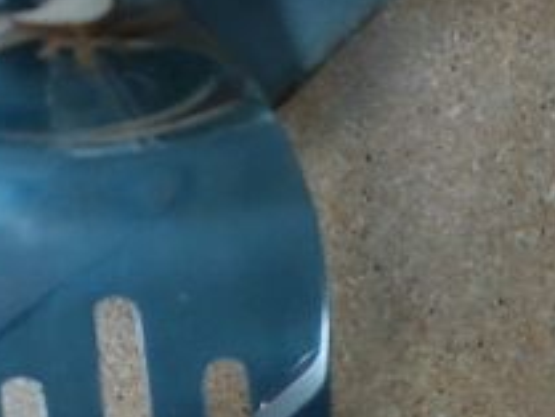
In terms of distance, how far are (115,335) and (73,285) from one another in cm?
8.7

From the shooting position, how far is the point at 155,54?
0.257 feet

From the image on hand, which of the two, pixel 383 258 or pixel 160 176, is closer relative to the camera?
pixel 160 176

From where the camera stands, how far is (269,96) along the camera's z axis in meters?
0.09

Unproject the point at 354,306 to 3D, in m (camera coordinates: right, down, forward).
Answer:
(0.015, 0.019, 0.162)

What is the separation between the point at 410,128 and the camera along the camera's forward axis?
0.15 m

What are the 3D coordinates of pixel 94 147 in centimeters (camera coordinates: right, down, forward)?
(-1.8, -0.6, 7.9)

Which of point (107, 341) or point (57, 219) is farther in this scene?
point (107, 341)

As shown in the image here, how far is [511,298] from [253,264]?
91 millimetres

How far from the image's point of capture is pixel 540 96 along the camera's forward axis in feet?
0.50

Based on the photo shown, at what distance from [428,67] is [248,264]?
0.08m

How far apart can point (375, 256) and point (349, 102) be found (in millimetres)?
31

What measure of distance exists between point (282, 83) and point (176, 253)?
0.87 inches

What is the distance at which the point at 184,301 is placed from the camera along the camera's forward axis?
84mm

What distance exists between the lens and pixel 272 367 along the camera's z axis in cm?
8.7

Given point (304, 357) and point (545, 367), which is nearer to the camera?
point (304, 357)

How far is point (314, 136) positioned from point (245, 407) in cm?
5.7

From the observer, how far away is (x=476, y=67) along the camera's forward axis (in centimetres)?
15.1

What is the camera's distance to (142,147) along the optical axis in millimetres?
79

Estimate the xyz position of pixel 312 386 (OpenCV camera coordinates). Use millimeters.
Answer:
(4, 19, 88)

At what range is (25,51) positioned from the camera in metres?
0.08
